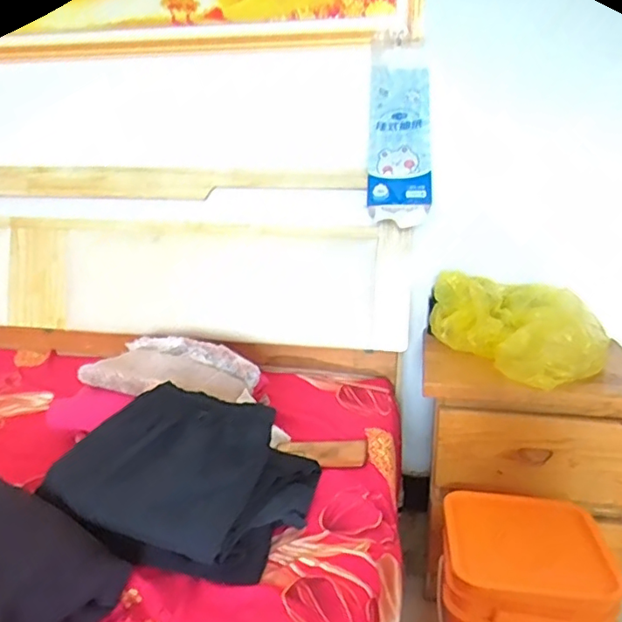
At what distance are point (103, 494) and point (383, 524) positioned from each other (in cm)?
38.8

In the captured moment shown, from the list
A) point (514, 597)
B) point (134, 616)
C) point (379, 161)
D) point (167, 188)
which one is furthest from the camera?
point (167, 188)

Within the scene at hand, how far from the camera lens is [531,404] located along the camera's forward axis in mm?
1009

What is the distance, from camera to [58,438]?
999mm

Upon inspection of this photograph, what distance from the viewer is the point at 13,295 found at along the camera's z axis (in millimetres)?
1408

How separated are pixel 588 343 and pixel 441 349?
266 mm

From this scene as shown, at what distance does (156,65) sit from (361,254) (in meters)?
0.678

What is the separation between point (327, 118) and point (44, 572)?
3.337 ft

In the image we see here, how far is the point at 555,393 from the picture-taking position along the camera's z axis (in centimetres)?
98.7

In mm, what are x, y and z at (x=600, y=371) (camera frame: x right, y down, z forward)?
(528, 111, 1055)

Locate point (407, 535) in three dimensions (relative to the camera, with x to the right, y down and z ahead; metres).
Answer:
(0.233, 0.540, 1.397)

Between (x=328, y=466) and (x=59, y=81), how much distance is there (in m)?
1.144

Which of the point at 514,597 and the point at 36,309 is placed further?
the point at 36,309

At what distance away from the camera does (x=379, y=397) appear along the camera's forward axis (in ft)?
3.852

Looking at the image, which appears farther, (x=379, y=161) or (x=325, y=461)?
(x=379, y=161)

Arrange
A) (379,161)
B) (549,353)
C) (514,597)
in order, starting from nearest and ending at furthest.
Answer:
(514,597) < (549,353) < (379,161)

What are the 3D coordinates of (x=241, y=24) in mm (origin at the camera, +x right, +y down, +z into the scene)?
(-156, -644, 1303)

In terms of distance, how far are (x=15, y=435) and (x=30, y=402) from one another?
17.5 centimetres

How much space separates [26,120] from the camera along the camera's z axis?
147.5cm

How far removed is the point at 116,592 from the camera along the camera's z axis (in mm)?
705

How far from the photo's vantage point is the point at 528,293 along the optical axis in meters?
1.135

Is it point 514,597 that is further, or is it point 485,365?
point 485,365

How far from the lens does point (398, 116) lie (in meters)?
1.199
